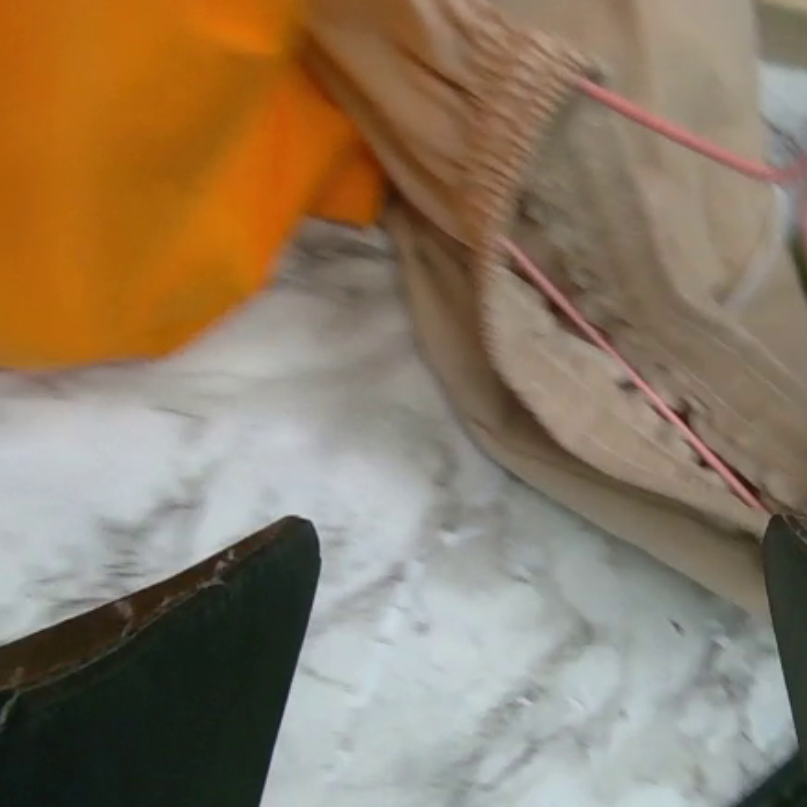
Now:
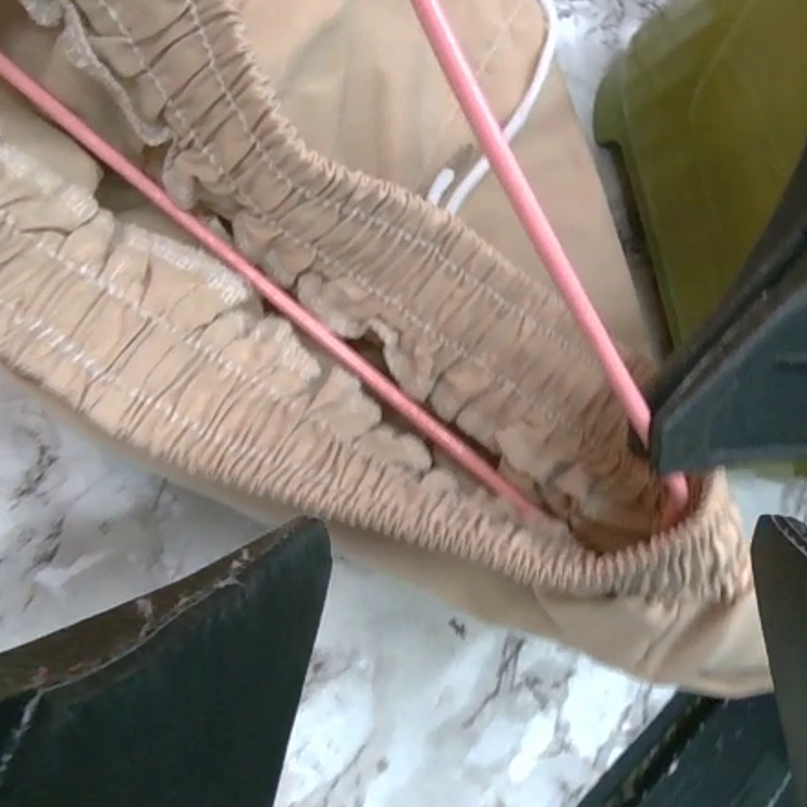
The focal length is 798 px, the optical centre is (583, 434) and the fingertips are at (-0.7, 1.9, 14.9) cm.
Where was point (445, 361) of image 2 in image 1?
[734, 427]
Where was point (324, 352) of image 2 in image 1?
[662, 415]
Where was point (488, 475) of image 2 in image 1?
[752, 500]
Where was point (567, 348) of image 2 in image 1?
out of view
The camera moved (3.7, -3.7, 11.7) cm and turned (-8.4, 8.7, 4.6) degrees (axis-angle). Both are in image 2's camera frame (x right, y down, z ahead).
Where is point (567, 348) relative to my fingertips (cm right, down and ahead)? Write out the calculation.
In image 1: out of view, so can't triangulate
Estimated depth ≈ 21.4 cm
Right of the camera = (x − centre x) × depth / focal length = (567 − 583) × 21.4 / 798 = -0.4 cm
Down from the camera = (y − centre y) × depth / focal length = (348 − 434) × 21.4 / 798 = -2.3 cm
Offset = (right, down, depth) − fingertips = (-0.4, -2.3, 21.4) − (-0.7, 1.9, 14.9) = (0.3, -4.2, 6.5) cm
Is that point where the fingertips would close? no
